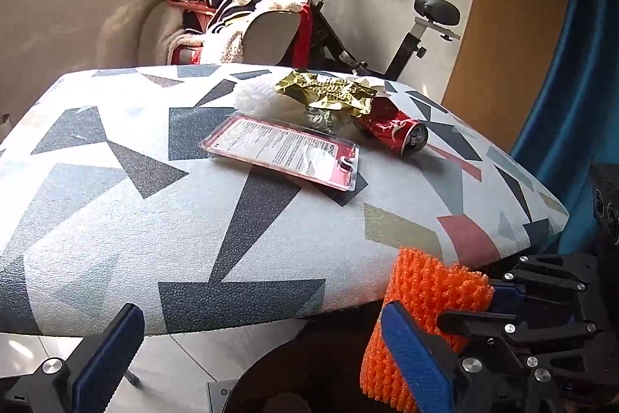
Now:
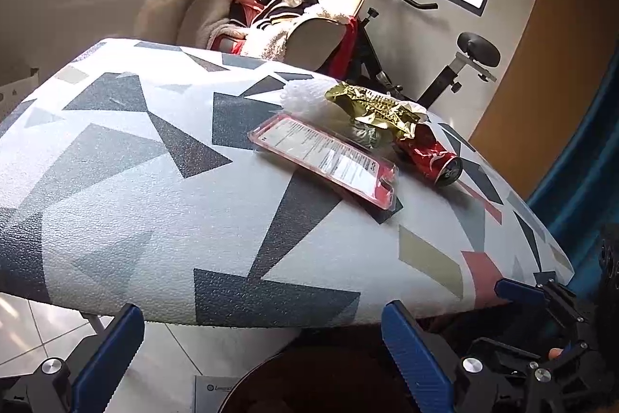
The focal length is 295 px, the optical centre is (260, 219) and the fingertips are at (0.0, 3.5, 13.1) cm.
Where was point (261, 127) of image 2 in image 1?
[213, 134]
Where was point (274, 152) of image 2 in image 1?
[227, 156]
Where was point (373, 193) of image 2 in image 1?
[330, 177]
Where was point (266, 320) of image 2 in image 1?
[232, 320]
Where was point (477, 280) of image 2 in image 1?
[458, 245]
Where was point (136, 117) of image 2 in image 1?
[97, 148]
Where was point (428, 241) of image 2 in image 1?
[398, 214]
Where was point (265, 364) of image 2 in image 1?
[259, 360]
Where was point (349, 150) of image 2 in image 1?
[305, 139]
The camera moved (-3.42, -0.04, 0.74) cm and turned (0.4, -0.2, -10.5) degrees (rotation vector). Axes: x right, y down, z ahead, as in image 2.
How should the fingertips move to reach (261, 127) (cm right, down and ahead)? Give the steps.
Same point in image 1: (213, 134)
Lens distortion: small
With the camera's turn undone = (213, 134) rotated by (-0.4, 0.2, 10.5) degrees = (230, 129)
Parallax in x = 230 - 261 = -31 px
Pixels from centre = 230 - 260 = -30 px
Depth = (focal length * move right - pixels from centre * move ahead) / parallax = (295 * (-3.42) - (-30) * 0.74) / (-31) = (-1008.9 - (-22.2)) / (-31) = -986.7 / (-31) = 31.8 cm
Right of the camera ~ 0.1 cm
Down from the camera ~ -10.3 cm
From the fingertips = (right, down, depth) - fingertips = (0.1, -10.3, 31.8) - (0.0, 3.5, 13.1) = (0.1, -13.8, 18.7) cm
Between the fingers? no
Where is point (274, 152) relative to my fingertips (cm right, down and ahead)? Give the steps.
Same point in image 1: (227, 156)
Lens distortion: small
With the camera's turn undone = (227, 156) rotated by (-0.4, 0.2, 10.5) degrees = (240, 153)
Parallax in x = 240 - 274 = -34 px
Pixels from centre = 240 - 260 = -20 px
Depth = (focal length * move right - pixels from centre * move ahead) / parallax = (295 * (-3.42) - (-20) * 0.74) / (-34) = (-1008.9 - (-14.8)) / (-34) = -994.1 / (-34) = 29.2 cm
Right of the camera = (x - centre x) * depth / focal length = (274 - 260) * 29.2 / 295 = 1.4 cm
Down from the camera = (y - centre y) * depth / focal length = (152 - 219) * 29.2 / 295 = -6.6 cm
From the fingertips = (right, down, depth) - fingertips = (1.4, -6.6, 29.2) - (0.0, 3.5, 13.1) = (1.4, -10.1, 16.1) cm
Between the fingers? no
